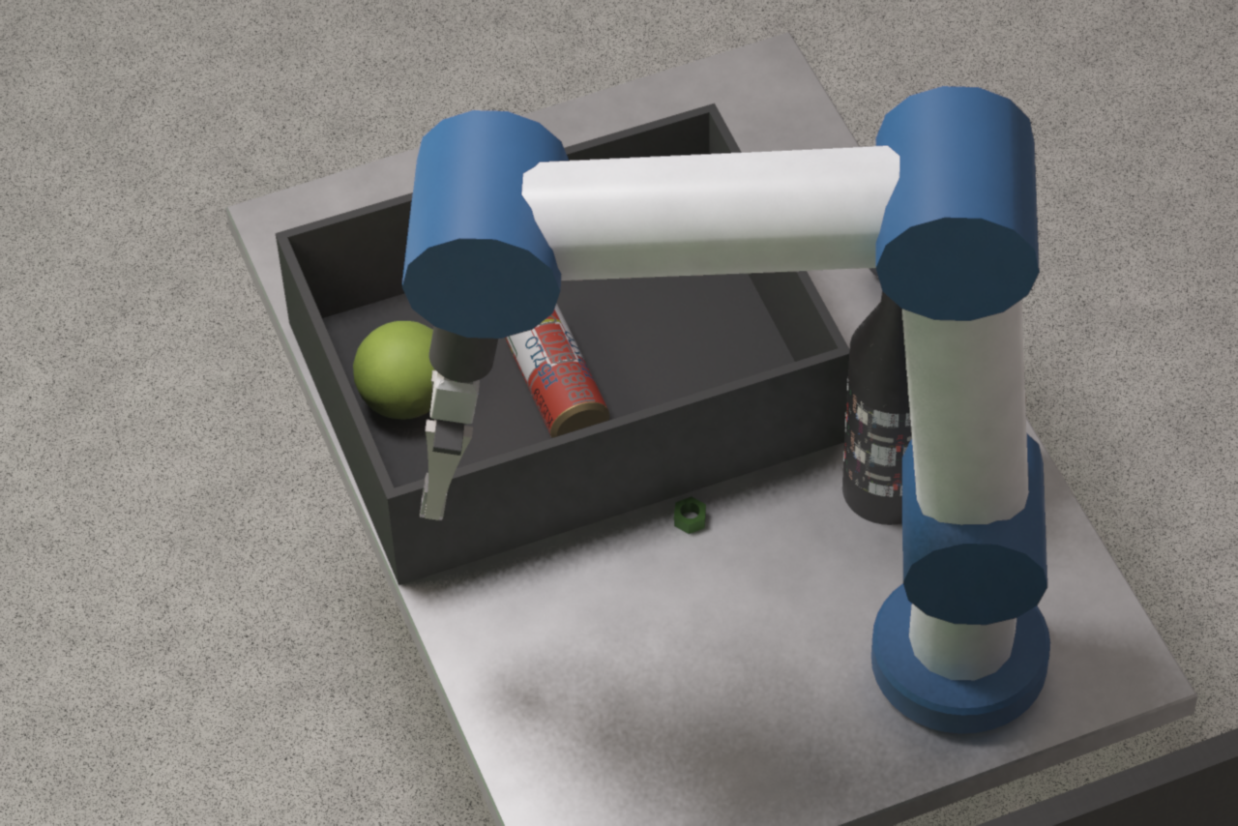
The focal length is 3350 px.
The surface at (x=739, y=326) or the surface at (x=1050, y=317): which one is nearer the camera? Answer in JSON. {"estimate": "surface at (x=739, y=326)"}
When you look at this photo, can you tell me which of the two, the can @ (x=558, y=376) or the surface at (x=678, y=160), is positioned farther away from the camera that took it? Answer in JSON. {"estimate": "can @ (x=558, y=376)"}
what depth is the nut @ (x=690, y=508) at
Measure in metres. Answer in JSON. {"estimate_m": 2.78}
